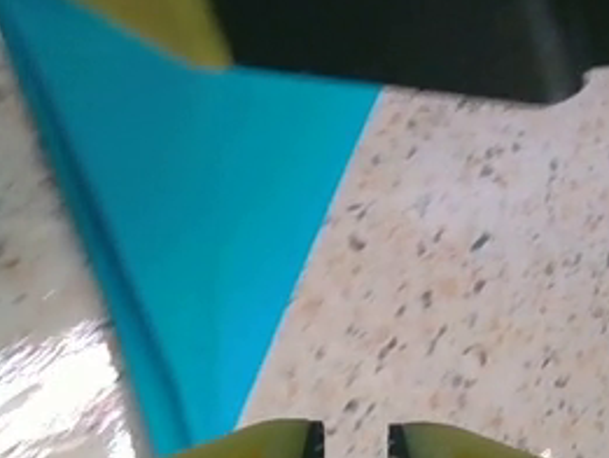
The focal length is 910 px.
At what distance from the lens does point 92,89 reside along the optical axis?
0.128 meters

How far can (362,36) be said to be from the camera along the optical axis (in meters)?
0.086

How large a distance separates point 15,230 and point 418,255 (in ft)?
0.261

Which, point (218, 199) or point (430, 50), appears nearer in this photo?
point (430, 50)

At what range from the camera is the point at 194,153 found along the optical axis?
14.0cm

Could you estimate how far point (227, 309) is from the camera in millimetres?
149

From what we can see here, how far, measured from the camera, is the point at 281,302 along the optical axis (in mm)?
156

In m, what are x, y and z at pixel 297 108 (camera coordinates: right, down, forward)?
(-0.001, -0.020, 0.151)

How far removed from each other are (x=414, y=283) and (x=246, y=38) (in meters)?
0.096

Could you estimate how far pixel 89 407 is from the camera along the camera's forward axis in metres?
0.137

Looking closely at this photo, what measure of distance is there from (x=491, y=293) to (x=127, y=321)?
0.084 metres

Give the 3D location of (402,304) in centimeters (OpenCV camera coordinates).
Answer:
(1.9, 1.4, 17.5)

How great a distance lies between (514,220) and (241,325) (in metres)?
0.071

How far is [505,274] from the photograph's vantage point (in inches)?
7.62

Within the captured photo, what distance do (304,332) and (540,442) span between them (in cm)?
7.9

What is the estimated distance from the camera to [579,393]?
21.8 centimetres

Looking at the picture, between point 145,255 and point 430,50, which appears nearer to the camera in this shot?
point 430,50

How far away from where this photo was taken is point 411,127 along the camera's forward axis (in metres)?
0.169

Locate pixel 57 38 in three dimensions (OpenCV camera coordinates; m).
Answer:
(-0.034, -0.026, 0.123)

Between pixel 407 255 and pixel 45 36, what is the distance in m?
0.081
